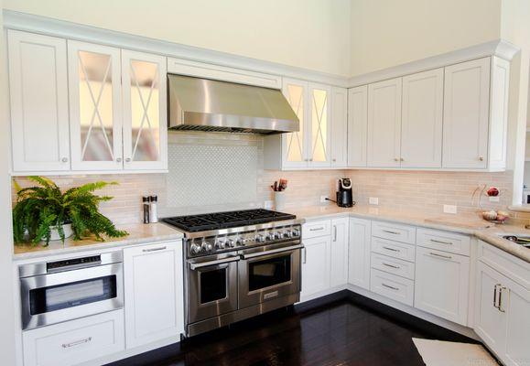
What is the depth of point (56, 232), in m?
2.658
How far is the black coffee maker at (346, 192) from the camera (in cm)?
455.1
